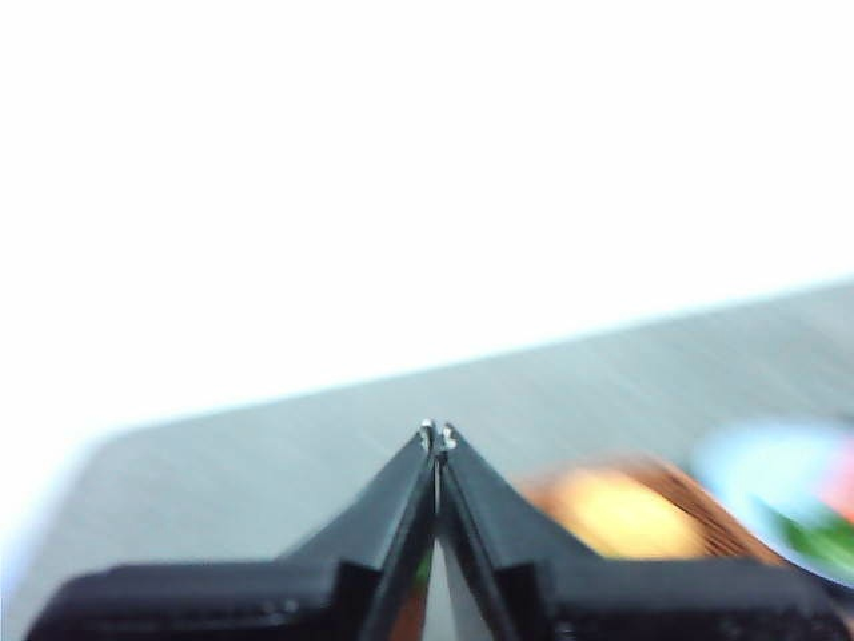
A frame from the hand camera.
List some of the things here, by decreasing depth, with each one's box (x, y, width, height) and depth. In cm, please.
1. light blue plate: [693, 419, 161, 171], 53.5 cm
2. green vegetable: [766, 505, 88, 75], 44.3 cm
3. yellow food item: [551, 471, 154, 87], 43.6 cm
4. brown wooden tray: [518, 455, 267, 110], 40.4 cm

